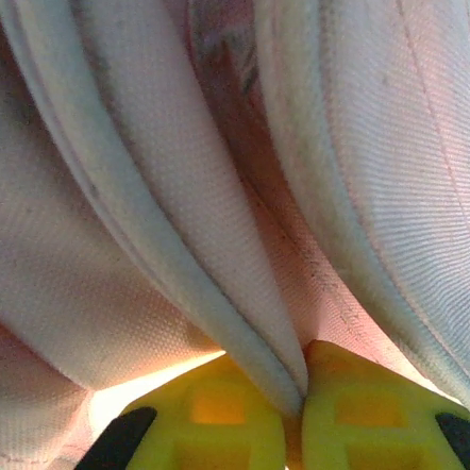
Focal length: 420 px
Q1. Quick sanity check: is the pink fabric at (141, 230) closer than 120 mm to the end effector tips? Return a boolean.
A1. true

